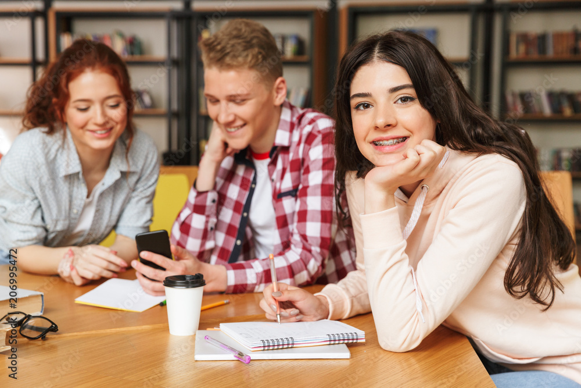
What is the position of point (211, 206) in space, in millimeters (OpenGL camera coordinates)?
(-257, -40, -1647)

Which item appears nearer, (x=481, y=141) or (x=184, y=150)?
(x=481, y=141)

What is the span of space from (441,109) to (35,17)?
16.5ft

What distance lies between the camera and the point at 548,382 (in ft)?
3.33

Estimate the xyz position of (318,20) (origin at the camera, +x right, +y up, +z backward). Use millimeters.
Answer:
(267, 1642, -4781)

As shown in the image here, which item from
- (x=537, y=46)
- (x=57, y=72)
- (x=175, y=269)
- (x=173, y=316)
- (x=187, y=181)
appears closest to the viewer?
(x=173, y=316)

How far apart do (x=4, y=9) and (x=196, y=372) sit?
5361 millimetres

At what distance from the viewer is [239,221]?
167cm

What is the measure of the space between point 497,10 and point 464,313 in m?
4.28

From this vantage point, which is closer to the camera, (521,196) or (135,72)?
(521,196)

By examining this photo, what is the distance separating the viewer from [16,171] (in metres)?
1.52

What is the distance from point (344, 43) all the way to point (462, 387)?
426 cm

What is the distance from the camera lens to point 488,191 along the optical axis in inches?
37.4

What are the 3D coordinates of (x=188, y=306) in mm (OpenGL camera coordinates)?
(-195, -215, -966)

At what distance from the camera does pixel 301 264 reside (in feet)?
4.51

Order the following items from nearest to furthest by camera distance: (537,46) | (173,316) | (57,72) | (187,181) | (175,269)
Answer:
(173,316)
(175,269)
(57,72)
(187,181)
(537,46)

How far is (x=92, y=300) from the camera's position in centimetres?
119

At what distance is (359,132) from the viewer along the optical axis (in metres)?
1.12

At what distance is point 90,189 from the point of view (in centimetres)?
174

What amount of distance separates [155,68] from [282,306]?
14.8ft

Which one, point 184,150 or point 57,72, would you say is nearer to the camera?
point 57,72

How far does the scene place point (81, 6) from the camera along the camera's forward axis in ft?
17.4

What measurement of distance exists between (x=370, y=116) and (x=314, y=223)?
0.44 m
